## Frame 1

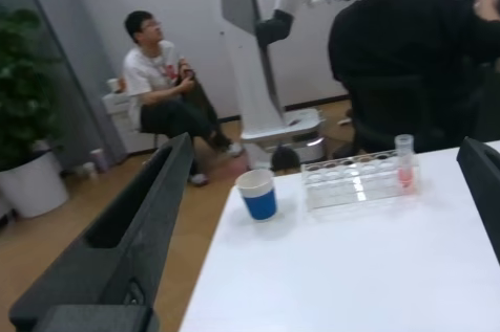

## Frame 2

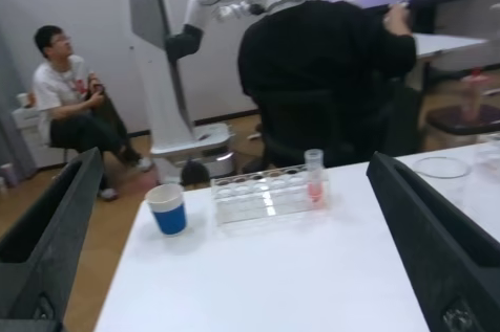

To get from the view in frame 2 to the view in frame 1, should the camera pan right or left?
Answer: left
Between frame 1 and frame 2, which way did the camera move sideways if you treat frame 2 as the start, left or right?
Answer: left
